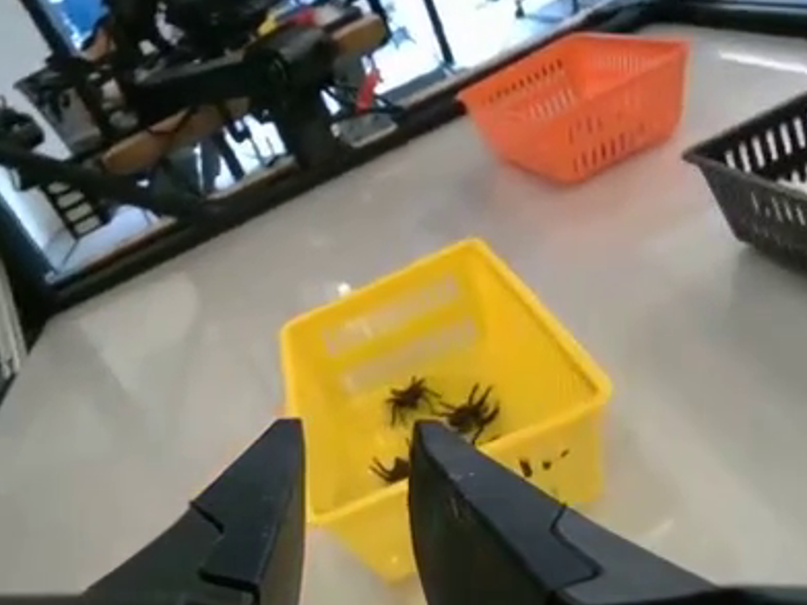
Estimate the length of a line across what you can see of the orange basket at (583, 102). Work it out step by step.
Actual size ≈ 15.0 cm
Edge pixels: (493, 148), (685, 52)
Size in the image = √((685 - 493)² + (148 - 52)²) = 215 px
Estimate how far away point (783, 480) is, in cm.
22.0
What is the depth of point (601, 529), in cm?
7.1
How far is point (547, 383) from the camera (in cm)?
27.6
